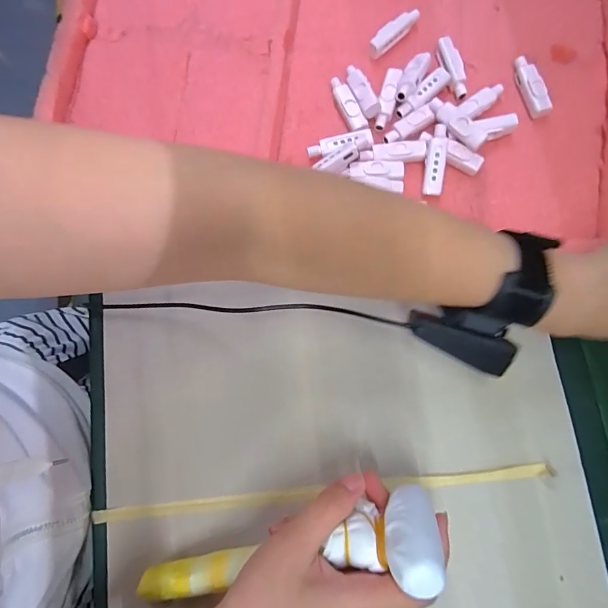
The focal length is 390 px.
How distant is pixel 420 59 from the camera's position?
0.346 meters

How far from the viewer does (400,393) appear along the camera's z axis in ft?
1.045

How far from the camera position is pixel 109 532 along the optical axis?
0.306m

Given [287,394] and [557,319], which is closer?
[557,319]

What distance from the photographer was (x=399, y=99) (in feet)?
1.110

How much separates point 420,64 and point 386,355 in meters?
0.255

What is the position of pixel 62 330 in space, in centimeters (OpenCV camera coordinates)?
(-26.1, 2.9, 42.6)

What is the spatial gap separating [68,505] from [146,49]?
40.5 cm

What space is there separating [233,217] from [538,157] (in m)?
0.298

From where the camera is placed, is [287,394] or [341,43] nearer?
[287,394]

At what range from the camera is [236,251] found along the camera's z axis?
0.635 feet

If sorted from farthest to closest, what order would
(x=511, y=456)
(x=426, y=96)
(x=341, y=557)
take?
(x=426, y=96) → (x=511, y=456) → (x=341, y=557)

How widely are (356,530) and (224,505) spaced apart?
0.384 ft

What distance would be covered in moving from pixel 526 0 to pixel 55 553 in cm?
61.5

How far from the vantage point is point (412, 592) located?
8.24 inches

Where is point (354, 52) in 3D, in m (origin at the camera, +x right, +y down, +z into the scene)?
(0.047, -0.235, 0.367)

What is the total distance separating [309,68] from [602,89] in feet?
0.867

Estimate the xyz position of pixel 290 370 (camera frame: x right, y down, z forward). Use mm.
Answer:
(-11, 55, 327)

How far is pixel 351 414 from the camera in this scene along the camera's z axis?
318 millimetres

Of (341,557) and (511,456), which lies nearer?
(341,557)

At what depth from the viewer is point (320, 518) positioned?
0.235 m

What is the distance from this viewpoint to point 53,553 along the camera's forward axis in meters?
0.277

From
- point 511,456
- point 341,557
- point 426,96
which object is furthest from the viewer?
point 426,96
